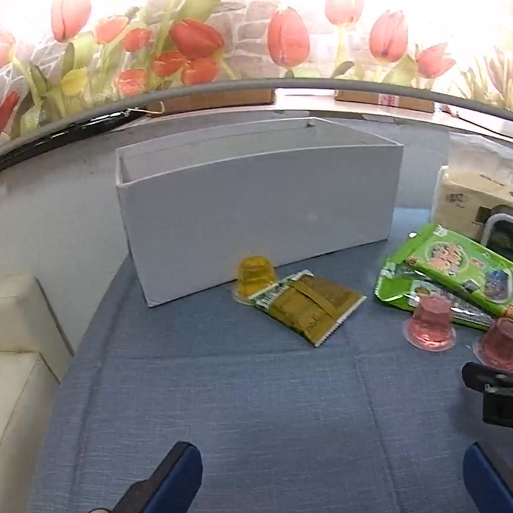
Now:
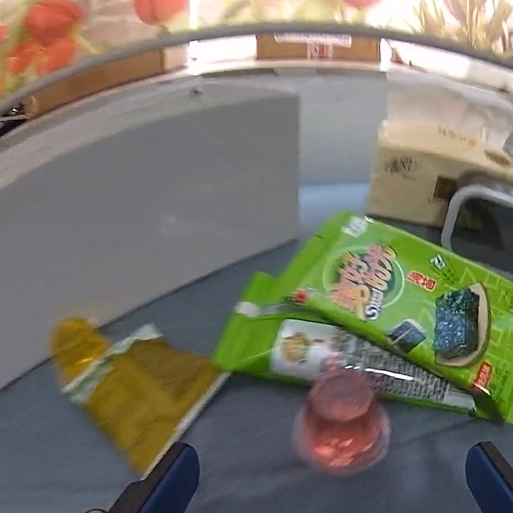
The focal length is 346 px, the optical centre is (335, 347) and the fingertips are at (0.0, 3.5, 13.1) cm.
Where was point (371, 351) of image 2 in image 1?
[450, 294]
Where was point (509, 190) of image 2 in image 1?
out of view
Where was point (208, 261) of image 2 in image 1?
[328, 244]
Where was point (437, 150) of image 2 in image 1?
[479, 189]
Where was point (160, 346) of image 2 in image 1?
[319, 279]
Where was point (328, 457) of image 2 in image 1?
[423, 341]
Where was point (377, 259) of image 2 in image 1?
[453, 249]
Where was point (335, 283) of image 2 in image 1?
[431, 257]
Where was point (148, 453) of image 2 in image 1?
[317, 334]
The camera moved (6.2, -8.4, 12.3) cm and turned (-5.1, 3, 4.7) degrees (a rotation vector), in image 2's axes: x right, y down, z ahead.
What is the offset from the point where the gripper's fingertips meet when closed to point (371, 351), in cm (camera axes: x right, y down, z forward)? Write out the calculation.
In image 1: (450, 294)
Lens distortion: small
With the camera's turn undone = (450, 294) rotated by (5.1, -3, -4.7) degrees = (426, 254)
Shift in y = 254 - 351 = -97 px
Pixels from centre = 254 - 347 = -93 px
Depth = (focal length × move down - pixels from centre × move ahead) / shift = (346 × (-8.4) - (-93) × 12.3) / (-97) = (-2906.4 - (-1143.9)) / (-97) = -1762.5 / (-97) = 18.2 cm
Right of the camera = (x - centre x) × depth / focal length = (371 - 335) × 18.2 / 346 = 1.9 cm
Down from the camera = (y - centre y) × depth / focal length = (351 - 347) × 18.2 / 346 = 0.2 cm
Offset = (right, down, depth) - fingertips = (1.9, 0.2, 18.2) - (0.0, 3.5, 13.1) = (1.9, -3.3, 5.1) cm
If I closed now, would that point be between the fingertips? no
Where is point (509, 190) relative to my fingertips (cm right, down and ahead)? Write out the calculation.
In image 1: out of view, so can't triangulate
Estimated depth ≈ 21.9 cm
Right of the camera ≈ 13.3 cm
Down from the camera ≈ -12.0 cm
Offset = (right, down, depth) - fingertips = (13.3, -12.0, 21.9) - (0.0, 3.5, 13.1) = (13.3, -15.5, 8.8) cm
If I closed now, would that point be between the fingertips? no
